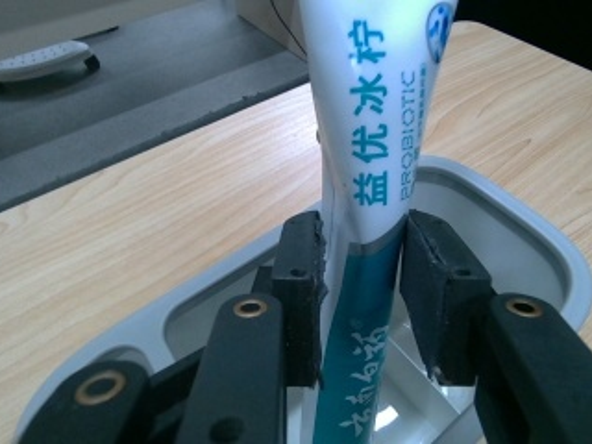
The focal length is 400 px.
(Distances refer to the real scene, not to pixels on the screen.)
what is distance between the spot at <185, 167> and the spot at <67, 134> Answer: 130.5 cm
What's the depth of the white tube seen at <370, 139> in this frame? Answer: 7.8 cm
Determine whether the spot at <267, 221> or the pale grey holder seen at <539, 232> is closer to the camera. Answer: The pale grey holder seen at <539, 232>
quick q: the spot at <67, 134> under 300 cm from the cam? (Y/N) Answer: Y
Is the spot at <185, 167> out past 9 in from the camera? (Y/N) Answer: Y
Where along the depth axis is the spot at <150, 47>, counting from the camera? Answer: 176.3 cm
